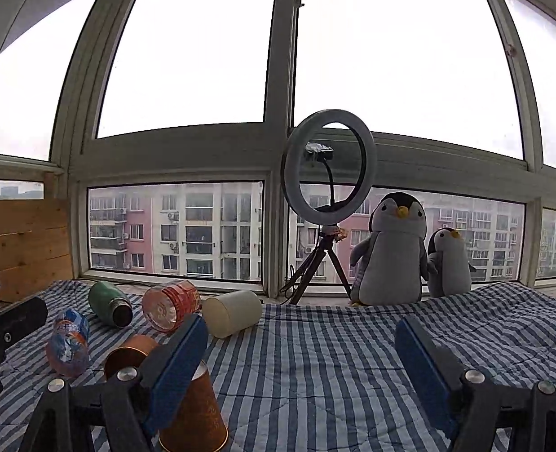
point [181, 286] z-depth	498 mm.
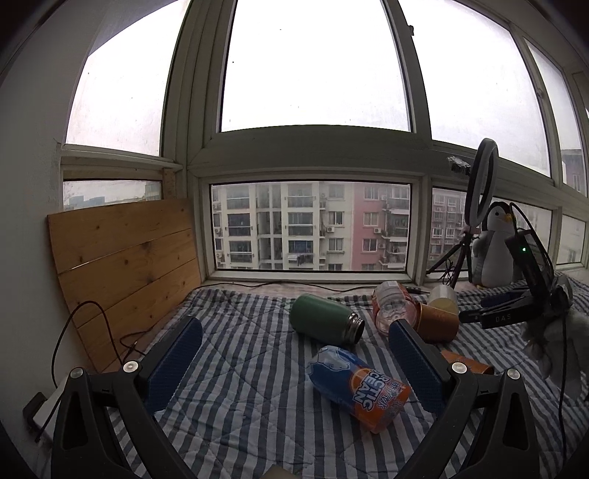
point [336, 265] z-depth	712 mm.
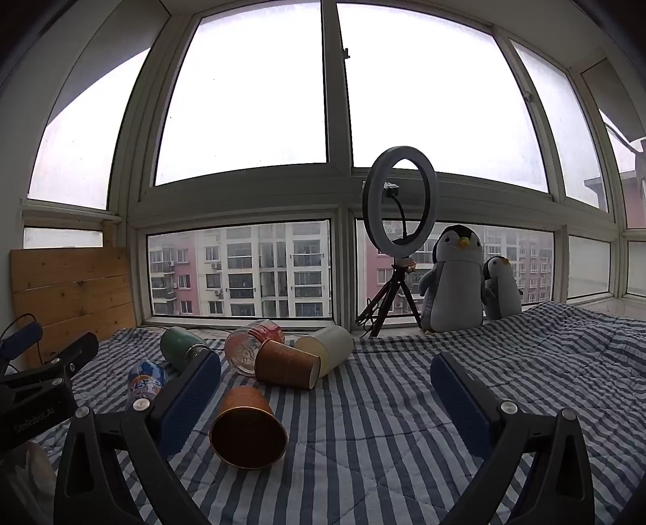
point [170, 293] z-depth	732 mm.
